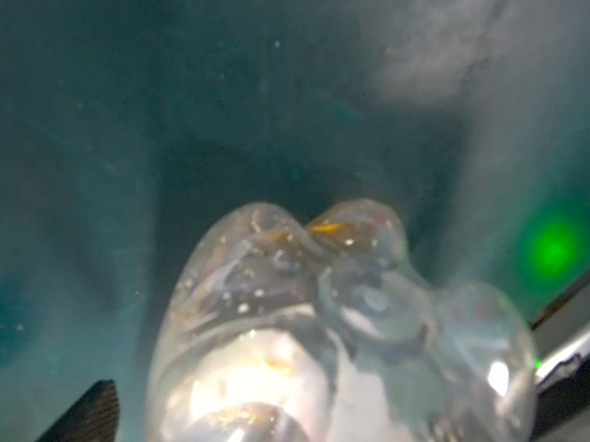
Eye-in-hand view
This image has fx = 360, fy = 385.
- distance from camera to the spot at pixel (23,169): 8.0 cm.
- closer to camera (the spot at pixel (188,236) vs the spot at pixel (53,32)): The spot at pixel (53,32).
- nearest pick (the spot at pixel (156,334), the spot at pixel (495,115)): The spot at pixel (495,115).
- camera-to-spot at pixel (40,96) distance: 7.1 cm.
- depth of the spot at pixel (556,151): 8.6 cm.
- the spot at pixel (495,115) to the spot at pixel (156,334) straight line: 11.0 cm.
